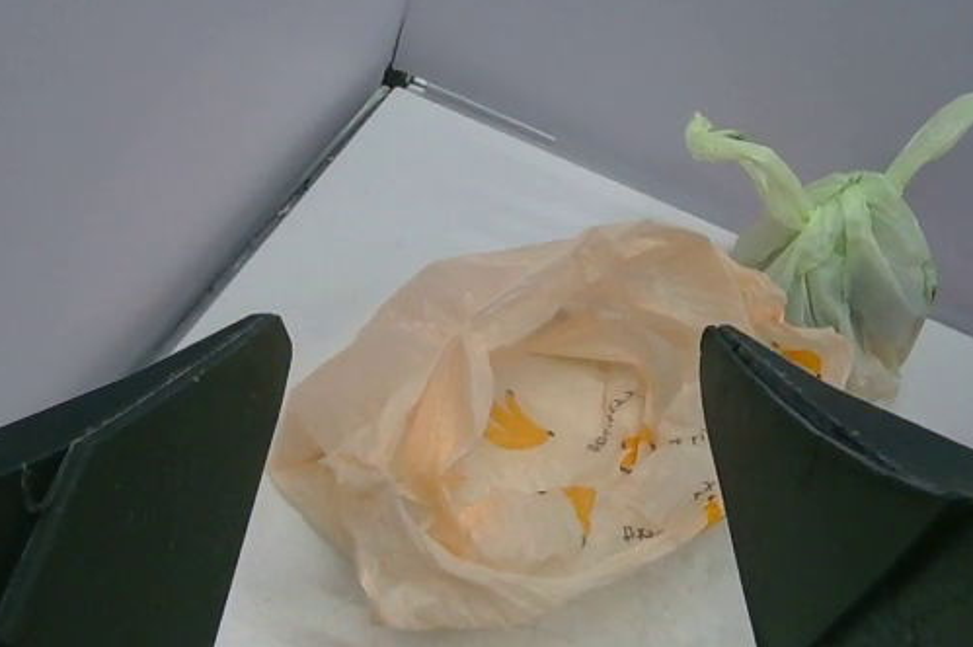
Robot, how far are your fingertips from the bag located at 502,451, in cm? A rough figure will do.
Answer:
About 44cm.
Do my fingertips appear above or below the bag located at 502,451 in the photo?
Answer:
Above.
